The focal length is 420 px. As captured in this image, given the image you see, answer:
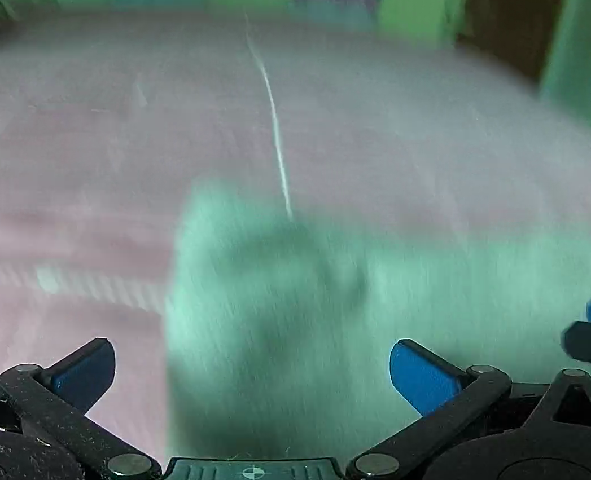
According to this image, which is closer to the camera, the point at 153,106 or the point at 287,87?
the point at 153,106

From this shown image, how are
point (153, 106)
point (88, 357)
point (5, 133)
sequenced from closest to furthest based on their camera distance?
point (88, 357)
point (5, 133)
point (153, 106)

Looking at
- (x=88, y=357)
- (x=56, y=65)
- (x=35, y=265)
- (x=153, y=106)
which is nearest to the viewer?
(x=88, y=357)

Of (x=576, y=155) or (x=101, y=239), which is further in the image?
(x=576, y=155)

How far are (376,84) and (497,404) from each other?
0.582m

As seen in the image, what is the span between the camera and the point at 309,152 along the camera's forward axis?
36.3 centimetres

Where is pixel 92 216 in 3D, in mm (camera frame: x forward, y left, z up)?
(247, 128, 15)

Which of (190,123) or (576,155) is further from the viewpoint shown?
(576,155)

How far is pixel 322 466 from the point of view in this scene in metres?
0.063

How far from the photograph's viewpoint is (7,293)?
179 millimetres

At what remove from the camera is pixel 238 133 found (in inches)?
14.45

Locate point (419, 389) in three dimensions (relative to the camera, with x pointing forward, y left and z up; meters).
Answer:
(0.116, -0.037, -0.044)

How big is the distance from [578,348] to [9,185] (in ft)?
1.288

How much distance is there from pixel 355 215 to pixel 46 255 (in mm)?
203

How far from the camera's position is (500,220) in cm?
33.4

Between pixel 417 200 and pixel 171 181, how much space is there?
191 mm

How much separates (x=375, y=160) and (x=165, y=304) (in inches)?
9.62

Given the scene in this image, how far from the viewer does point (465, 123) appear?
1.749 feet

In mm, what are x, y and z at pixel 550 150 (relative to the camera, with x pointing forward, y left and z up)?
(545, -387, 133)

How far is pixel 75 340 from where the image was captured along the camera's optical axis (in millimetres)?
169

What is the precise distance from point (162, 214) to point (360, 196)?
0.482 ft

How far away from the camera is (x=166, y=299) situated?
0.204 metres

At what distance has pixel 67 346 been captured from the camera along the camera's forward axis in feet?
0.542
